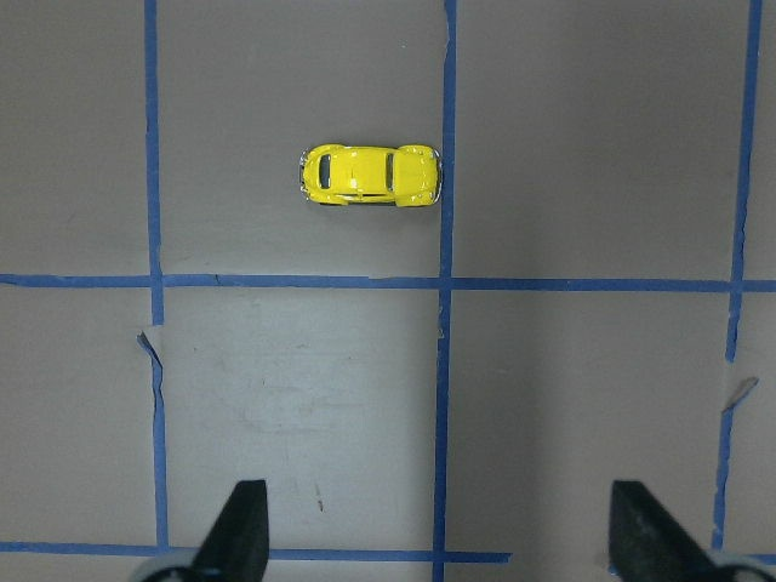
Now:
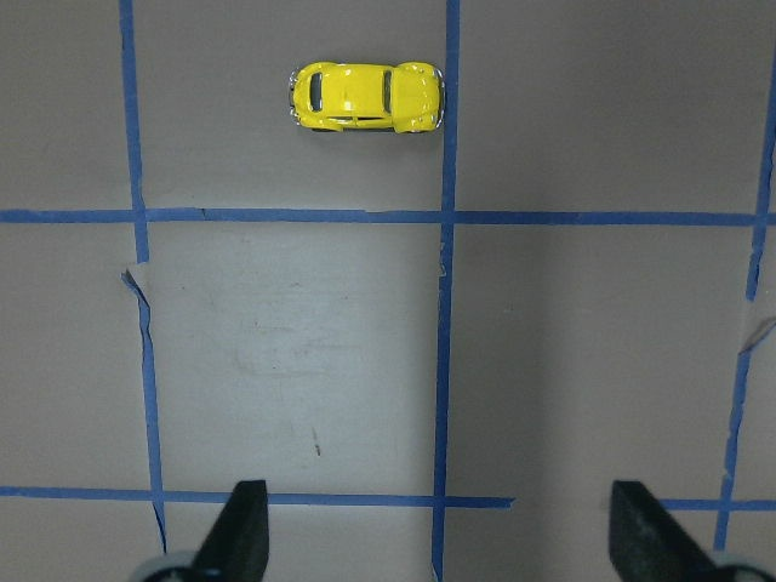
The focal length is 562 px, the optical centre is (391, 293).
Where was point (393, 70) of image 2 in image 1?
[395, 152]
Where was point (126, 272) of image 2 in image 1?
[142, 334]
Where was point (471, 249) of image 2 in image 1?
[467, 313]
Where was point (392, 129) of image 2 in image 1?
[393, 203]
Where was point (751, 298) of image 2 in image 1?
[730, 360]
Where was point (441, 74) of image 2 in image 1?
[439, 154]
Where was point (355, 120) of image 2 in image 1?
[360, 196]
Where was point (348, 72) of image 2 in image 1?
[354, 154]
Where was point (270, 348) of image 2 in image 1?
[277, 406]
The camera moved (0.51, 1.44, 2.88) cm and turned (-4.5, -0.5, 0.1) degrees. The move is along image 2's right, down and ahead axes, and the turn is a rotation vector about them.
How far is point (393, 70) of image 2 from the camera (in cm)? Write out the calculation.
Match in image 1: (395, 152)
Lens distortion: small
Without the rotation = (395, 152) rotated by (4.5, 0.5, -0.1) degrees = (400, 104)
Shift in y = 104 - 70 = 34 px
Pixels from centre = 104 - 293 = -189 px
Depth = (focal length * move down - pixels from centre * move ahead) / shift = (562 * 1.44 - (-189) * 2.88) / 34 = (809.28 - (-544.32)) / 34 = 1353.6 / 34 = 39.8 cm
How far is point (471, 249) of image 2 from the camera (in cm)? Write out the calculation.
Match in image 1: (467, 313)
Lens distortion: small
Without the rotation = (467, 313) rotated by (4.5, 0.5, -0.1) degrees = (472, 269)
Shift in y = 269 - 249 = 20 px
Pixels from centre = 269 - 293 = -24 px
Depth = (focal length * move down - pixels from centre * move ahead) / shift = (562 * 1.44 - (-24) * 2.88) / 20 = (809.28 - (-69.12)) / 20 = 878.4 / 20 = 43.9 cm
